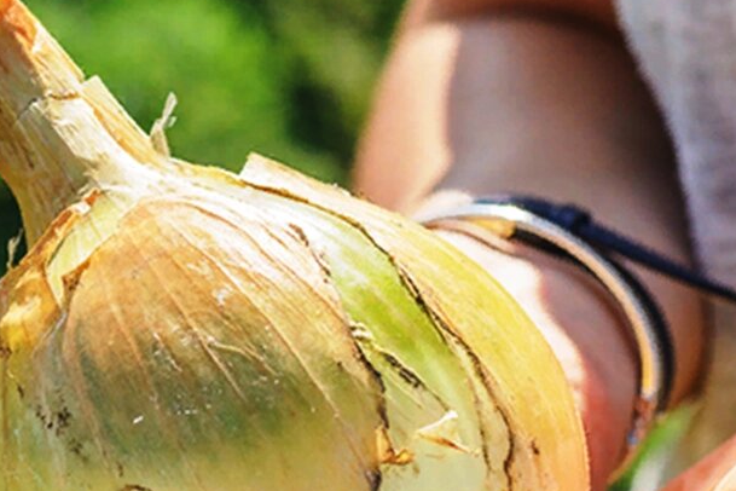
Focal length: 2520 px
(1) What's the depth to the black cord bracelet at (602, 269)?
Solution: ~0.560 m
